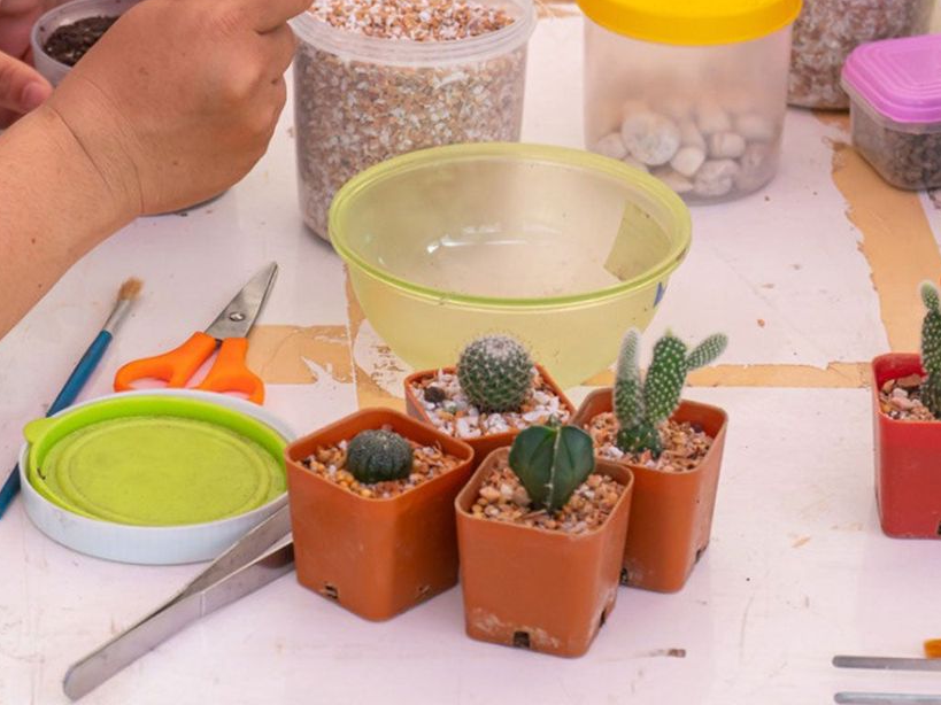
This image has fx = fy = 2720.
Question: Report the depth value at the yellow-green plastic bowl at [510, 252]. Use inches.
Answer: 45.7

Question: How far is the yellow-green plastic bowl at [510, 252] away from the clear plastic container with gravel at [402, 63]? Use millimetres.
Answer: 93

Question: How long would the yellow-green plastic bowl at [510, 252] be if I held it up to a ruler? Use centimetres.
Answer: 14.7

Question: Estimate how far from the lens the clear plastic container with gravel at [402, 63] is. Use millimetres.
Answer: 1145

